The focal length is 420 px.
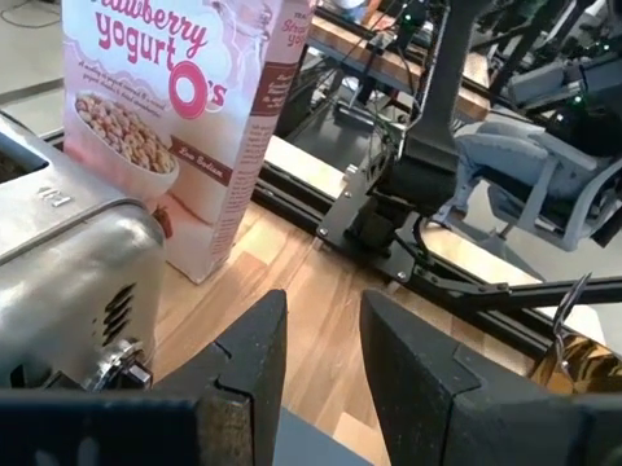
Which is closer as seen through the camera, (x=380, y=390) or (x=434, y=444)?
(x=434, y=444)

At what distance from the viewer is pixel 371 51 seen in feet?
4.71

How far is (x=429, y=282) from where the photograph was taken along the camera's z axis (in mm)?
523

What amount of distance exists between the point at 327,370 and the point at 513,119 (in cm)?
146.0

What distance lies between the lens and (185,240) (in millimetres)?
393

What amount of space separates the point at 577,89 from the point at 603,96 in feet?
0.06

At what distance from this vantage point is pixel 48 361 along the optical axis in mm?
173

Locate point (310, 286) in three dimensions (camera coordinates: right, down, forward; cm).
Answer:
(-0.1, 6.1, 47.7)

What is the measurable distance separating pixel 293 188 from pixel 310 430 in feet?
1.08

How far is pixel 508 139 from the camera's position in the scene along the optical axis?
155.7cm

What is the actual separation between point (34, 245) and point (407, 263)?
438 mm

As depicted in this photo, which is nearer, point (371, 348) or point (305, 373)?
point (371, 348)

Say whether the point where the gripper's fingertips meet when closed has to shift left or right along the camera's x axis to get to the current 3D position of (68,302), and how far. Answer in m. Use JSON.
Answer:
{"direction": "left", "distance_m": 0.107}

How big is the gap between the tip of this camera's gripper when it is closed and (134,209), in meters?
0.14

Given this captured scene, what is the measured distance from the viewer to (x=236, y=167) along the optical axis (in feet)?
1.08

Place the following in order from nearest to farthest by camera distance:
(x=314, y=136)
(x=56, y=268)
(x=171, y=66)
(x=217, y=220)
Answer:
(x=56, y=268) < (x=171, y=66) < (x=217, y=220) < (x=314, y=136)

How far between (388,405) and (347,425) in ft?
1.02

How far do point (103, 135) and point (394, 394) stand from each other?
1.279 feet

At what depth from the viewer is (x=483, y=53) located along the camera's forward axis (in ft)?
5.56

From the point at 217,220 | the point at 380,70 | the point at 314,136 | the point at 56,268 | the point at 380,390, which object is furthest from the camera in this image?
the point at 314,136

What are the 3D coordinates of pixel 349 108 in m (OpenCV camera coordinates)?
(0.222, -0.737, 2.492)

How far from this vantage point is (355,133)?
252.2 centimetres

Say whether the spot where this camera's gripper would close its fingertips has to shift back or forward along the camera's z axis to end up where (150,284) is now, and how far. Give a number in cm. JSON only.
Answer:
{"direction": "forward", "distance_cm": 12.3}

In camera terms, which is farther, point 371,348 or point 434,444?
point 371,348

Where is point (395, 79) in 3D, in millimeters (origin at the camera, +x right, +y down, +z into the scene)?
(288, -525, 1451)

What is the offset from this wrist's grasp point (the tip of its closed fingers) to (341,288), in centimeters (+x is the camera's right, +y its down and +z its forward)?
(3.0, 4.4, 38.3)

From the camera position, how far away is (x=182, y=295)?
0.40m
